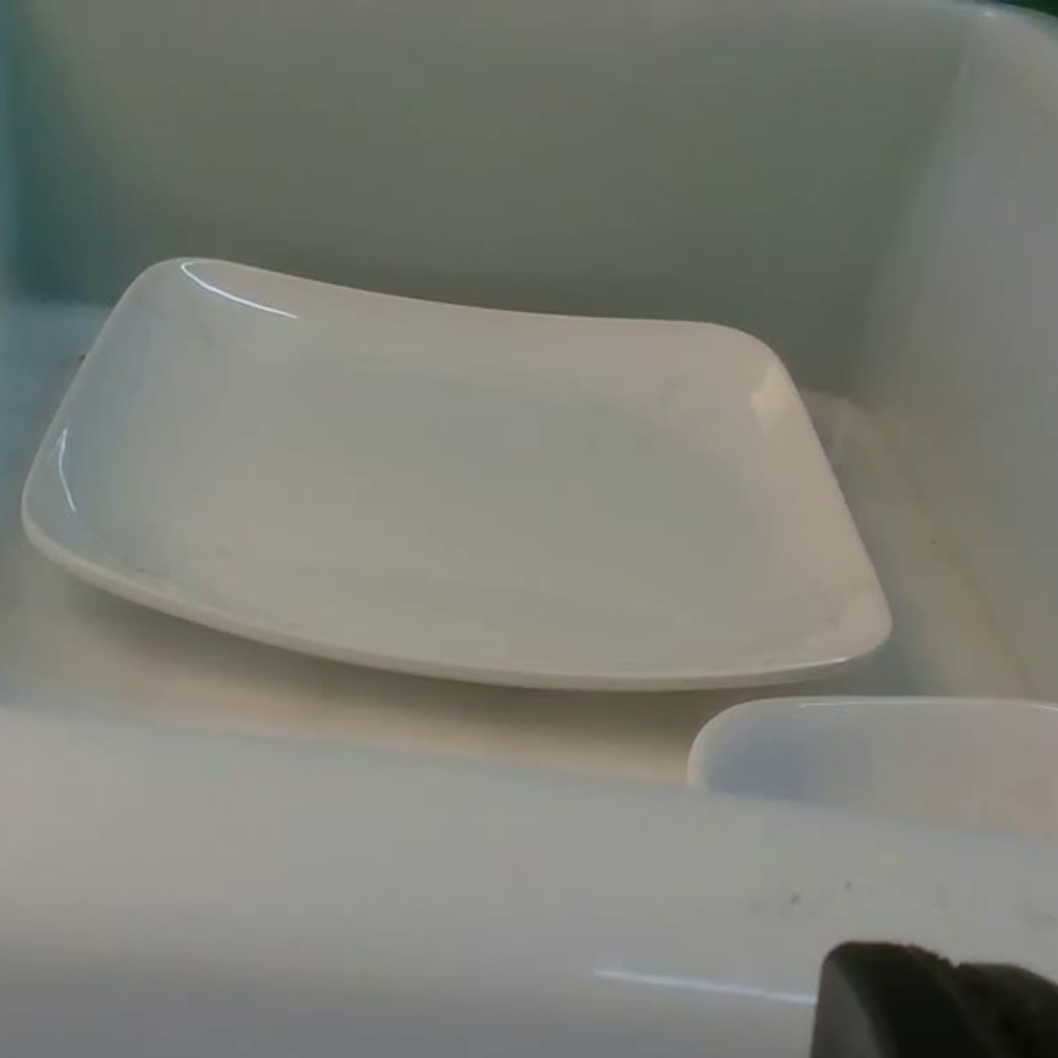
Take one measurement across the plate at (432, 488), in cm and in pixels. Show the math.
Actual size ≈ 25.2 cm
Edges: (49, 433), (859, 537)
Size in pixels = sqrt((859 - 49)^2 + (537 - 433)^2) = 817 px
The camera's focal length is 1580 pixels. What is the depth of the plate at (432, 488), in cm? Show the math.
Distance from the camera = focal length * actual size / size in pixels = 1580 * 25.2 / 817 = 48.7 cm
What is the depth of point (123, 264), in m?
0.58
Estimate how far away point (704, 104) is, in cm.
54.5
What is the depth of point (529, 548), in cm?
47.4
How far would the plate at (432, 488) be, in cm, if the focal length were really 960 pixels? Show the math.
Distance from the camera = focal length * actual size / size in pixels = 960 * 25.2 / 817 = 29.6 cm
